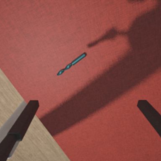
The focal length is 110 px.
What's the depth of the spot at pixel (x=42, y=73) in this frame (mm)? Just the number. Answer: 269
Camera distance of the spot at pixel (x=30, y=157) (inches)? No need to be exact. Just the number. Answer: 59
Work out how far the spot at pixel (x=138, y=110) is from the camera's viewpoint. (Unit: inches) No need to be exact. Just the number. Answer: 12
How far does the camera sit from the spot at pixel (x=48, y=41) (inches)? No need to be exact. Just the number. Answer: 9
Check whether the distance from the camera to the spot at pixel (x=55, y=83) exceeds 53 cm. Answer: nope
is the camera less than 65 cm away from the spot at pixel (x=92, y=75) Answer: yep
